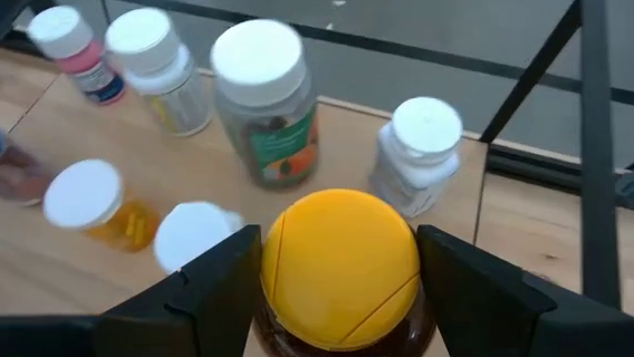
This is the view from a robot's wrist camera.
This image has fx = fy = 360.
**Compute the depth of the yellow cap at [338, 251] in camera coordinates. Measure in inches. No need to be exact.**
4 inches

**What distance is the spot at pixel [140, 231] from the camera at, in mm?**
253 millimeters

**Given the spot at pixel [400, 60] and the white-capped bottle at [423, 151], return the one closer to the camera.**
The white-capped bottle at [423, 151]

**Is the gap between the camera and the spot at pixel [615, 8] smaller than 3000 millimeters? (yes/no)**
Yes

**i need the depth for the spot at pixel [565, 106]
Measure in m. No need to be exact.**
1.38 meters

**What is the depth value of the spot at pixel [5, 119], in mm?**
388 millimeters

